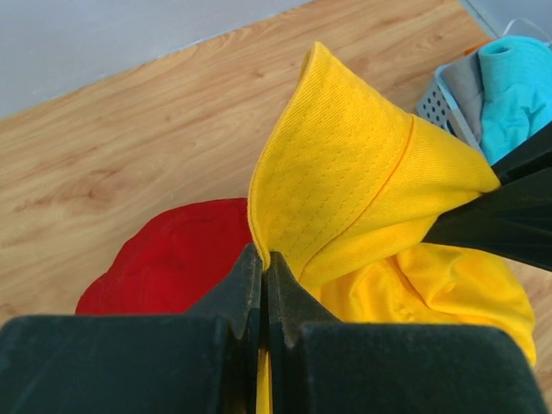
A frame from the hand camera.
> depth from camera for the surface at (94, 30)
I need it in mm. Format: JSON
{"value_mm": 443}
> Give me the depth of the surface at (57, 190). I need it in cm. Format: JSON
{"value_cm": 46.0}
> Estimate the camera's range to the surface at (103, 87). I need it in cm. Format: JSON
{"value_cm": 51.2}
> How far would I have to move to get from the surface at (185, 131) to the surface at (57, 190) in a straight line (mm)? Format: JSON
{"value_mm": 180}
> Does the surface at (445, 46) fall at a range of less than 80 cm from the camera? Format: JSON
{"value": true}
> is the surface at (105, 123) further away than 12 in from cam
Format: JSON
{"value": true}
